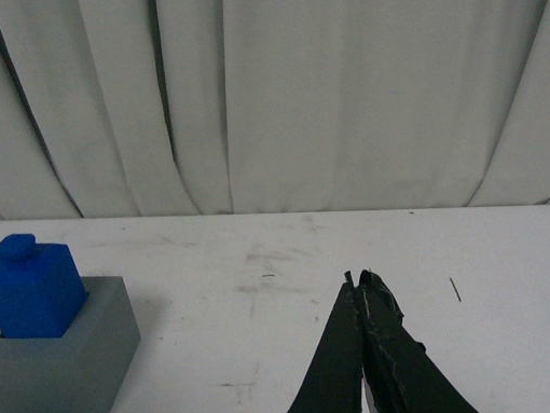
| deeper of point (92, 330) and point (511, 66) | point (511, 66) |
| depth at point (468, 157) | 55 centimeters |
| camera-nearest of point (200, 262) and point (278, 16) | point (278, 16) |
